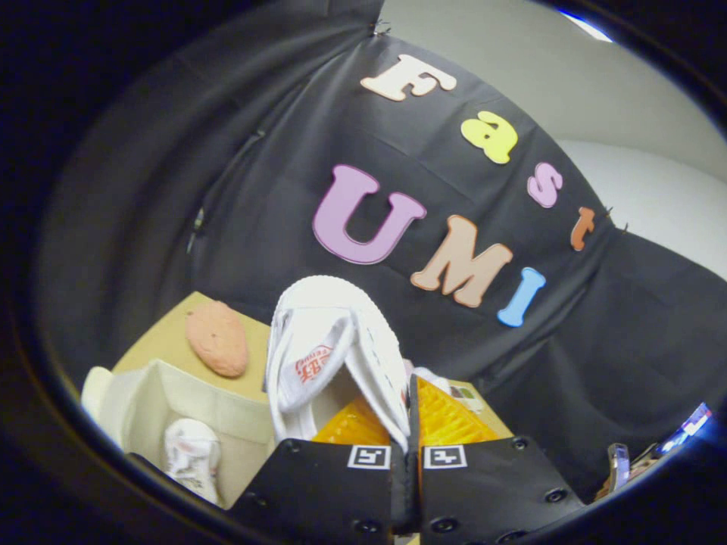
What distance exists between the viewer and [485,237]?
83.2 cm

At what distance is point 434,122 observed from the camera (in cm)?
68.4

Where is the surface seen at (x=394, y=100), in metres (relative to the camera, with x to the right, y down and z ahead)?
(0.066, -0.672, 0.643)

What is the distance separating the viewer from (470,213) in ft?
2.609

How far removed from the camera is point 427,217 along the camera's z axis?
783mm

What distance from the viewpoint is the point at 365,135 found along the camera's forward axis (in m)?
0.677

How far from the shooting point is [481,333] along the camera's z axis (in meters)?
0.954

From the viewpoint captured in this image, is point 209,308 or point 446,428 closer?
point 446,428

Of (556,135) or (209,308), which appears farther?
(556,135)

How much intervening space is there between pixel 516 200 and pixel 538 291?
1.681 ft

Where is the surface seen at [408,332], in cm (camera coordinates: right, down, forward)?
(16.5, 26.1, 90.0)

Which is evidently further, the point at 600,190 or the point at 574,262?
the point at 600,190

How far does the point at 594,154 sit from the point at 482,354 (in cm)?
217.8

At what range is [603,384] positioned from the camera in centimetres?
66.3

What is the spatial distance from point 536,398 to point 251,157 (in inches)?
70.28

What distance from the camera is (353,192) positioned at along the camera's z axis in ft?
2.399

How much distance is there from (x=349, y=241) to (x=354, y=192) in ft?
0.571
